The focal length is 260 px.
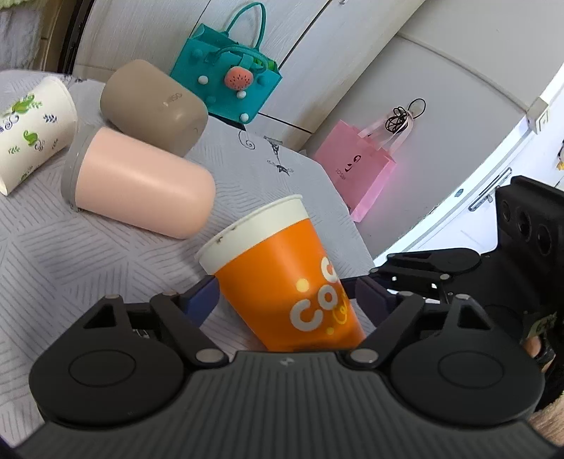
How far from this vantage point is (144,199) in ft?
0.516

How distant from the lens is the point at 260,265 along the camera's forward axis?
0.150 m

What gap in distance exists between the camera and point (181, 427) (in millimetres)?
36

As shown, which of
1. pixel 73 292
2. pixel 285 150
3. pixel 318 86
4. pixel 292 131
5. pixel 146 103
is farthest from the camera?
pixel 292 131

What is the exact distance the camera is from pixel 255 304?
152mm

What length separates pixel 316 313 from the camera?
0.494 ft

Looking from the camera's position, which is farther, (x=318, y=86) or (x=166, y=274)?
(x=318, y=86)

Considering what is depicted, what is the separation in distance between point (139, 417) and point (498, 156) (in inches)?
35.18

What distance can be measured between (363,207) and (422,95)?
1.536 ft

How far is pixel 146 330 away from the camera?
87mm

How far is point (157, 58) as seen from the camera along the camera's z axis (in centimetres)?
64.3

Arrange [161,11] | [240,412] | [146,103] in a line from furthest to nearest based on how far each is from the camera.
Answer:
[161,11] > [146,103] > [240,412]

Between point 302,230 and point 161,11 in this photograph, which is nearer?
point 302,230

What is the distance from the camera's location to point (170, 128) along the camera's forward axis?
0.668ft

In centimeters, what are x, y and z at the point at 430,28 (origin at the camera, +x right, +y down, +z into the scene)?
(59.6, -78.1, 74.1)

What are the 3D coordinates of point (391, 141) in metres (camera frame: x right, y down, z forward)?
(0.365, -0.267, 0.831)

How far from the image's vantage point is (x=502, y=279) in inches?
5.02

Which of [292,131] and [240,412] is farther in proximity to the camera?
[292,131]

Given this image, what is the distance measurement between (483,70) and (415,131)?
0.353 m

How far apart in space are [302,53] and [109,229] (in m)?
0.916

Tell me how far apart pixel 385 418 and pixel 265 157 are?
1.207 ft

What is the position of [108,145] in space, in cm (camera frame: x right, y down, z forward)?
(-11.5, -4.8, 13.9)

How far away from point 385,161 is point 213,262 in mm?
740
